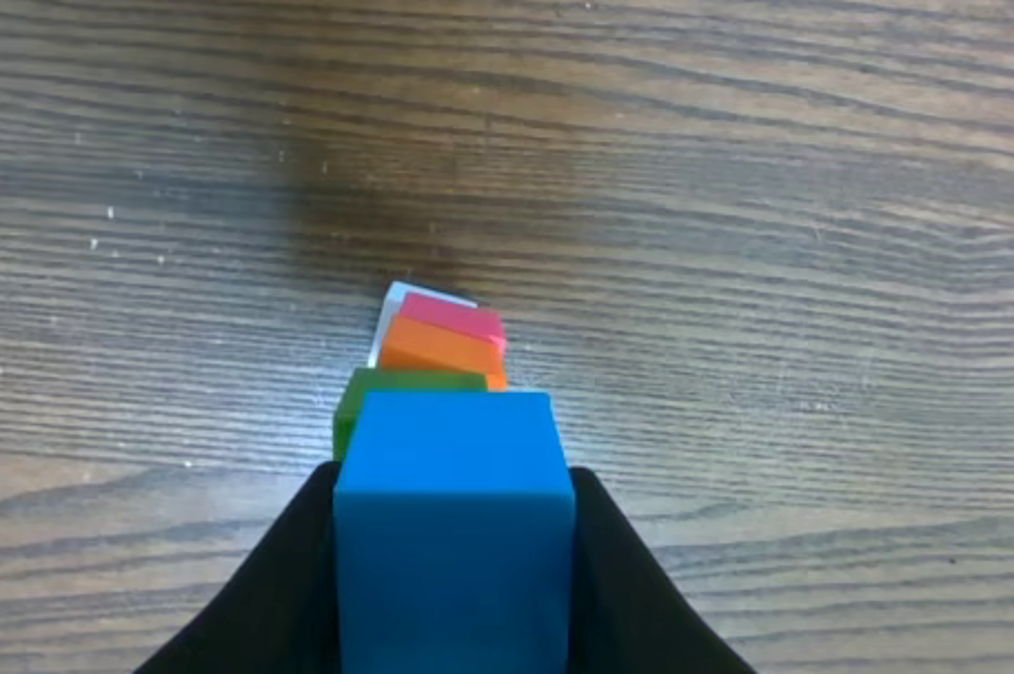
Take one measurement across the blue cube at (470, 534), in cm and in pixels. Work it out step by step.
True size ≈ 2.6 cm
Opposite edges: (336, 534), (571, 534)
Size in pixels = 571 - 336 = 235 px
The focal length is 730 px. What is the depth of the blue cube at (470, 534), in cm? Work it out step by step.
Distance = focal length * true size / size in pixels = 730 * 2.6 / 235 = 8.1 cm
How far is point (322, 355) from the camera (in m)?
0.223
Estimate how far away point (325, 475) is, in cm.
9.6
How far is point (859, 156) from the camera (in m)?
0.212
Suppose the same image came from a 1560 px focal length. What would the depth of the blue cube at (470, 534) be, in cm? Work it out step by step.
Distance = focal length * true size / size in pixels = 1560 * 2.6 / 235 = 17.3 cm
